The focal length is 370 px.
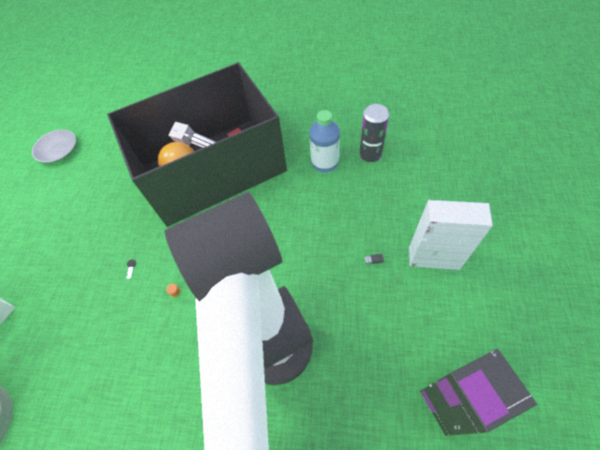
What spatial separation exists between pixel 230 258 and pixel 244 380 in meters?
0.142

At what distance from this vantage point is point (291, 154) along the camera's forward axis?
90.6 centimetres

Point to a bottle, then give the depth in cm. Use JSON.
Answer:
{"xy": [324, 142], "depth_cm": 78.6}

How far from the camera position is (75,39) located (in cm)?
121.3

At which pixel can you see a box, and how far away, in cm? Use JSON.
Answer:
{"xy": [478, 397], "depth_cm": 44.9}

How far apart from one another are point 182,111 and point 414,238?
0.579m

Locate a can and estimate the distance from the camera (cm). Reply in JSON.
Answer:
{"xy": [373, 132], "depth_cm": 78.9}

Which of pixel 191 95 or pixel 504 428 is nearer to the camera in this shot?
pixel 504 428

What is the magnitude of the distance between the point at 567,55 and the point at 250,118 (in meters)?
0.874

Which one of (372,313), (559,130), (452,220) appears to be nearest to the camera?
(452,220)

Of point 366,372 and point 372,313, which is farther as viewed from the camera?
point 372,313

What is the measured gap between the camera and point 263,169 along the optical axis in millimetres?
834

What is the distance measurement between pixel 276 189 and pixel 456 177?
40.5 centimetres

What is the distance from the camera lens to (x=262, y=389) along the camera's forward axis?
1.485 feet

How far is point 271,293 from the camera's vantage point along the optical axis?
499 millimetres

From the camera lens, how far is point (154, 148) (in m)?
0.891

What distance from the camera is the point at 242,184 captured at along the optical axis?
0.837 m

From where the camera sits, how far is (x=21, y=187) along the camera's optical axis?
912 millimetres

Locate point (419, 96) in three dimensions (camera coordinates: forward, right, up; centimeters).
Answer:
(97.7, 31.2, 33.6)

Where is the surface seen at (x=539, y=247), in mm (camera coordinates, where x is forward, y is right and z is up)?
(740, 473, -45)

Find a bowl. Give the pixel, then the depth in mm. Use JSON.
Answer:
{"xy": [53, 146], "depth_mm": 968}
